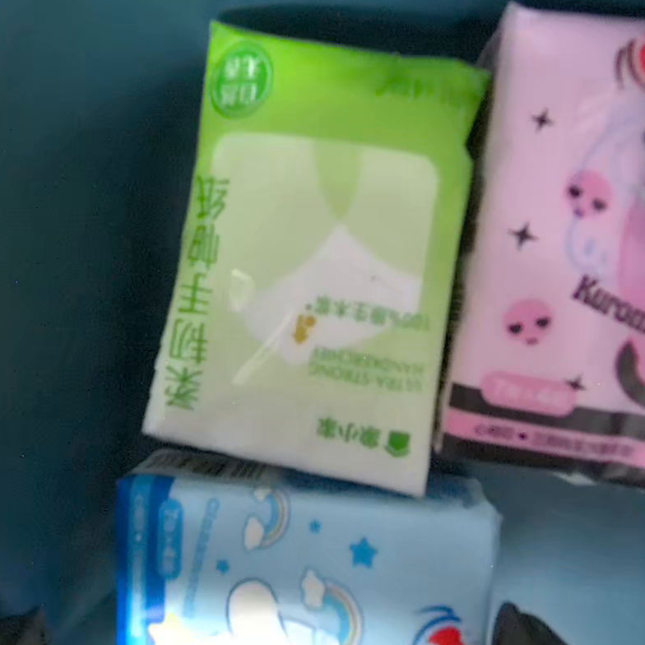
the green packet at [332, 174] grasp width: 4.6 cm
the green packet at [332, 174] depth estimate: 9.2 cm
